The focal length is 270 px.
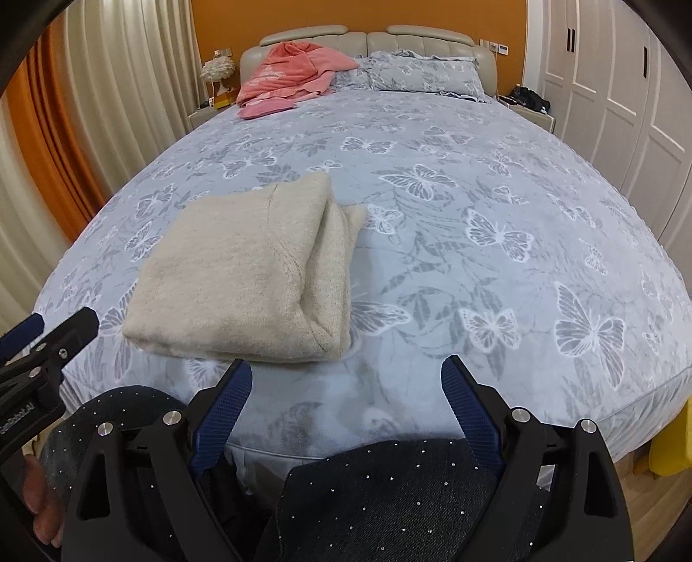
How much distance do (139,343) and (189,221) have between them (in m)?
0.165

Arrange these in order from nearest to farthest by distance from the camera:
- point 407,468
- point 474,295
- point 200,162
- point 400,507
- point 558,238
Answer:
point 400,507
point 407,468
point 474,295
point 558,238
point 200,162

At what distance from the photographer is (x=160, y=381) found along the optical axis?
0.755 ft

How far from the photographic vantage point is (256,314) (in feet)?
0.707

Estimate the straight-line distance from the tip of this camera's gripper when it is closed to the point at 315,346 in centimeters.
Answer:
7.1

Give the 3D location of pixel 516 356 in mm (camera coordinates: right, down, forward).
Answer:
(172, 66, 228)

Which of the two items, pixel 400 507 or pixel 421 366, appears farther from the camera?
pixel 421 366

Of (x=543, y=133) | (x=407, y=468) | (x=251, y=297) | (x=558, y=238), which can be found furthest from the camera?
(x=543, y=133)

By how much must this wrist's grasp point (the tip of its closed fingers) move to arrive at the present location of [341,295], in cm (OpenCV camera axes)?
(-0.6, -3.3, 10.1)

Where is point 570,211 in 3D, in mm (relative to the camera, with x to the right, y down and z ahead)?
(457, -163, 391)

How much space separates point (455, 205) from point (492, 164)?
250 mm

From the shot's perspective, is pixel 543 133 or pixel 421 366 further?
pixel 543 133

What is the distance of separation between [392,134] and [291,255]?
1.917 feet

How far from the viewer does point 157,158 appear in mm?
798

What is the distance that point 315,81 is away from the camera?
1.114 metres

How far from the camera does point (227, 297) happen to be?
228 millimetres

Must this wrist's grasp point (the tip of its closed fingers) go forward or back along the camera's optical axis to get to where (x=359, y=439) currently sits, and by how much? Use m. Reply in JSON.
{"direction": "forward", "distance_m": 0.068}

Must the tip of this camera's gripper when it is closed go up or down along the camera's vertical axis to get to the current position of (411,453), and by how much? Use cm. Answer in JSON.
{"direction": "down", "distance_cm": 7.7}

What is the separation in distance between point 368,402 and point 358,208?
26.9cm

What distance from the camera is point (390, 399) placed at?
21.6cm

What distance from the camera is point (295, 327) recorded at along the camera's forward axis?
197mm

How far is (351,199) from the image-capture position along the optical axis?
411 millimetres

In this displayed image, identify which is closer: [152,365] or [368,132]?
[152,365]

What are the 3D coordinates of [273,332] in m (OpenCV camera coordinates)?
(-0.058, 0.033, 0.205)

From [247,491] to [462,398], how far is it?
20.1 cm

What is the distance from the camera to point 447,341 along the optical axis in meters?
0.247

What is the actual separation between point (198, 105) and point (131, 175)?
3.434 ft
